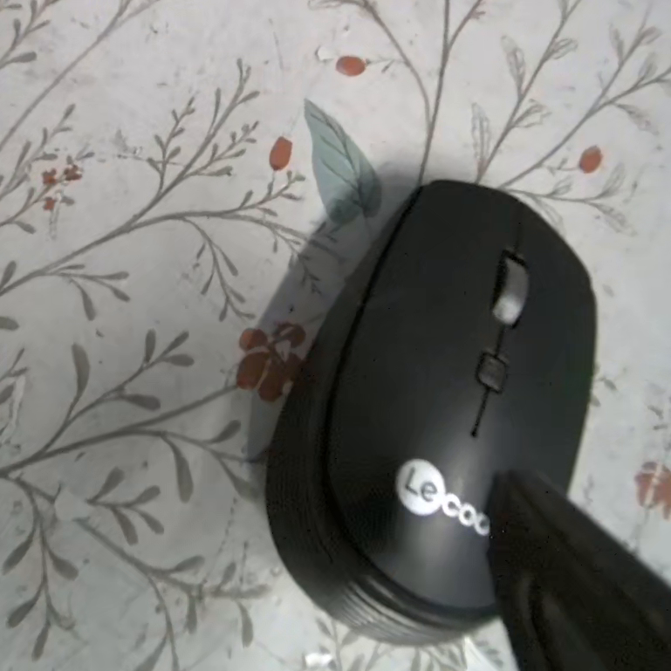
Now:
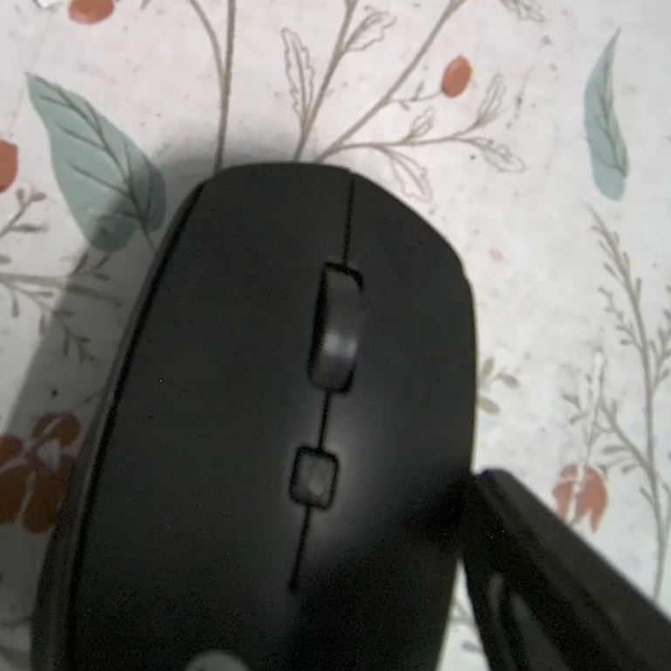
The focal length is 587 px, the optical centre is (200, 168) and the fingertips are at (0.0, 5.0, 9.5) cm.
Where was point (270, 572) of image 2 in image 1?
[460, 422]
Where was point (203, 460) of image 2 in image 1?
[417, 345]
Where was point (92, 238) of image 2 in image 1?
[330, 213]
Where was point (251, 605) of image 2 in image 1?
[446, 439]
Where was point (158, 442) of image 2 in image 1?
[389, 328]
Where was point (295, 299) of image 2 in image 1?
[483, 266]
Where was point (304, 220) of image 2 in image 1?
[490, 221]
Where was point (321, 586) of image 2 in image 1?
[491, 439]
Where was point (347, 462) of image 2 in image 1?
[513, 369]
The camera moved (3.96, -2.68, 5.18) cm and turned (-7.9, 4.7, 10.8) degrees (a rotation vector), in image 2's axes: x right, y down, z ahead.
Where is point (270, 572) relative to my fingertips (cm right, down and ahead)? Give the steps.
In image 1: (460, 422)
Lens distortion: small
With the camera's turn undone = (460, 422) rotated by (7.9, -4.7, -10.8) degrees = (427, 281)
Parallax in y = 281 - 572 = -291 px
Pixels from centre = 281 - 168 = 113 px
Depth = (focal length · move down - pixels from centre · move ahead) / parallax = (587 · (-2.68) - 113 · 5.18) / (-291) = (-1573.16 - 585.34) / (-291) = -2158.5 / (-291) = 7.4 cm
Right of the camera ≈ 0.9 cm
Down from the camera ≈ 4.8 cm
From the fingertips = (right, down, depth) - fingertips = (0.9, 4.8, 7.4) - (0.0, 5.0, 9.5) = (0.9, -0.2, -2.1) cm
Would the fingertips close on that exact spot? maybe
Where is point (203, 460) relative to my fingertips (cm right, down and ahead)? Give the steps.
In image 1: (417, 345)
Lens distortion: small
With the camera's turn undone = (417, 345) rotated by (7.9, -4.7, -10.8) degrees = (379, 220)
Parallax in y = 220 - 460 = -240 px
Pixels from centre = 220 - 168 = 52 px
Depth = (focal length · move down - pixels from centre · move ahead) / parallax = (587 · (-2.68) - 52 · 5.18) / (-240) = (-1573.16 - 269.36) / (-240) = -1842.52 / (-240) = 7.7 cm
Right of the camera ≈ 0.0 cm
Down from the camera ≈ 3.6 cm
From the fingertips = (right, down, depth) - fingertips = (0.0, 3.6, 7.7) - (0.0, 5.0, 9.5) = (0.0, -1.4, -1.8) cm
Would the fingertips close on that exact spot? no
